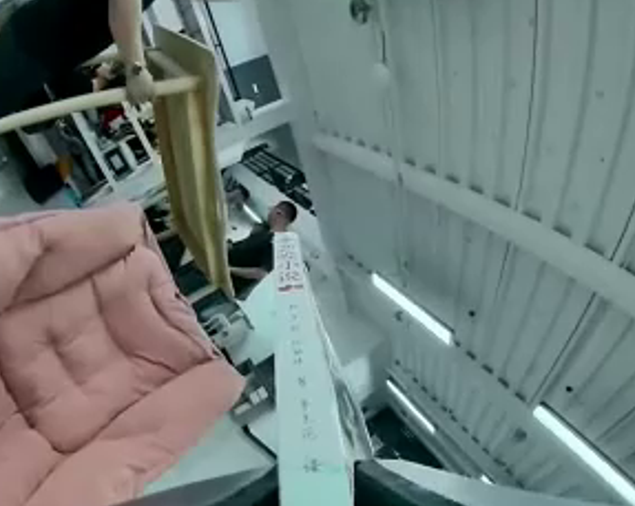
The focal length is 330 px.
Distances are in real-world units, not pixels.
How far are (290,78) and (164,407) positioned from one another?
3.702m

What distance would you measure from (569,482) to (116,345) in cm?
446.8

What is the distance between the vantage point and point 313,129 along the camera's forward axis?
402.9 cm

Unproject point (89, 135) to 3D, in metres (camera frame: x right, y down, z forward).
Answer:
(-1.863, -1.013, 2.452)

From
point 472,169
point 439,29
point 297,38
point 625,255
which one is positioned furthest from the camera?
point 297,38

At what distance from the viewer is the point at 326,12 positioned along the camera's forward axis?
2.758 meters

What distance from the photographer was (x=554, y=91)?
1.540 metres

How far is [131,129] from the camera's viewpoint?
281.2cm

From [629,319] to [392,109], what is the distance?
234.8 cm

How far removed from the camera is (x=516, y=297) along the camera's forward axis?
2.528 m

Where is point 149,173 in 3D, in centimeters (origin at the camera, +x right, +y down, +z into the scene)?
(-162.4, -80.3, 308.6)

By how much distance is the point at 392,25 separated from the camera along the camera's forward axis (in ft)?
7.437

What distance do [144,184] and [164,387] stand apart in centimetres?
285.4

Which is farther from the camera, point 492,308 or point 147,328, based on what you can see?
point 492,308

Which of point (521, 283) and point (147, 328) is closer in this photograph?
point (147, 328)

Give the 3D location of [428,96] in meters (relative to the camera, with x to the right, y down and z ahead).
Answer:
(0.811, -1.189, 2.371)

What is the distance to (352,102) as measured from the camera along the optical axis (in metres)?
3.209

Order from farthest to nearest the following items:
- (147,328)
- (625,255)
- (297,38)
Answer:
(297,38) → (625,255) → (147,328)

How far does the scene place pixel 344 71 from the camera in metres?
3.070

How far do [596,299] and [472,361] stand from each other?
195.3 cm

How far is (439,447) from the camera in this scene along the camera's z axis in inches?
179.22

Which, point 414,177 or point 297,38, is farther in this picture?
point 297,38

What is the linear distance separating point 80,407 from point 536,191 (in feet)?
8.146
